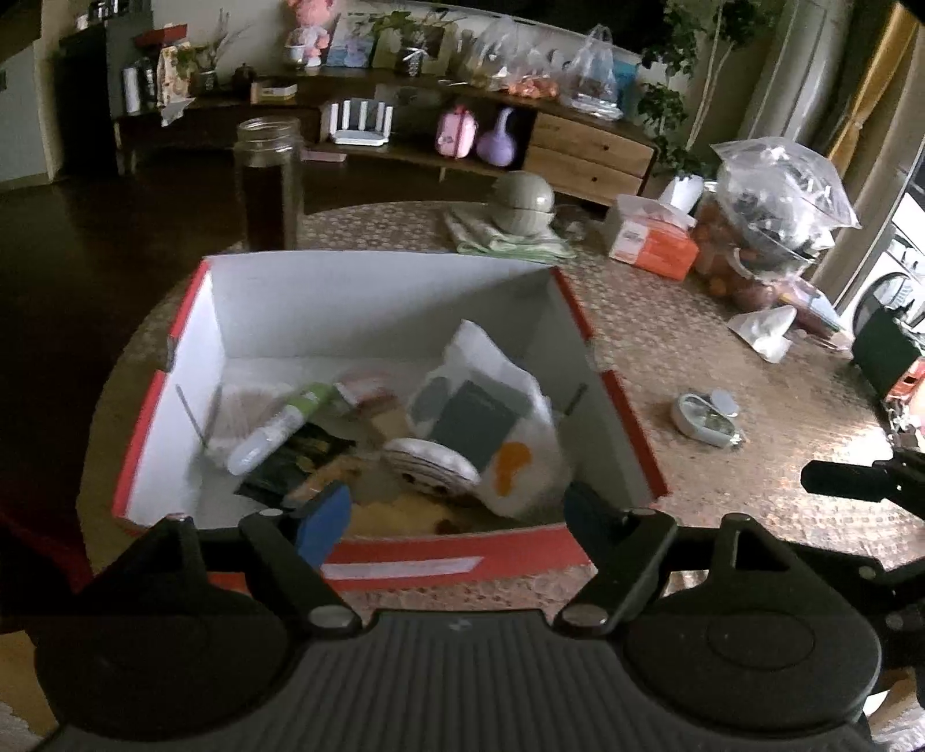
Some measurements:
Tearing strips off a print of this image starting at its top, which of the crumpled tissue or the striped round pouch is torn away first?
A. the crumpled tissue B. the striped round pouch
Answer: A.
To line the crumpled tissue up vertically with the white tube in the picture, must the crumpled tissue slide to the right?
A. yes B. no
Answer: B.
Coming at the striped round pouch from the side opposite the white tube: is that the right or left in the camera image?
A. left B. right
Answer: B.
